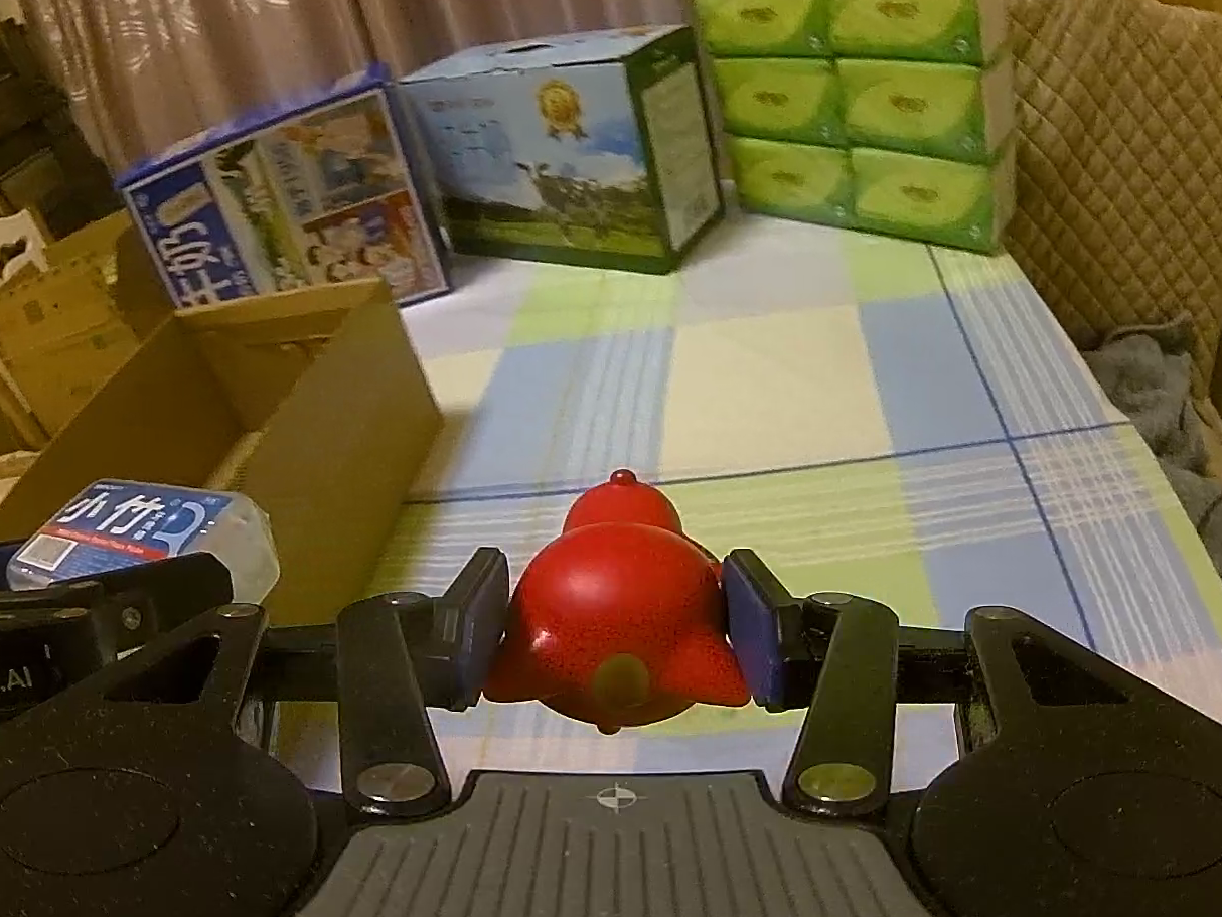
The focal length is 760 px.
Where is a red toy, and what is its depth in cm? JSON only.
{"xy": [614, 627], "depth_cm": 11.8}
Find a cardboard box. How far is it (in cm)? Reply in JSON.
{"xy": [301, 404], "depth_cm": 38.6}
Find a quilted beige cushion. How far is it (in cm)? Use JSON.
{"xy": [1128, 86], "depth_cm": 62.2}
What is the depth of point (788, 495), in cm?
42.7
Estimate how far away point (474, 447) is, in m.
0.527
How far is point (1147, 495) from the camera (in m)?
0.351
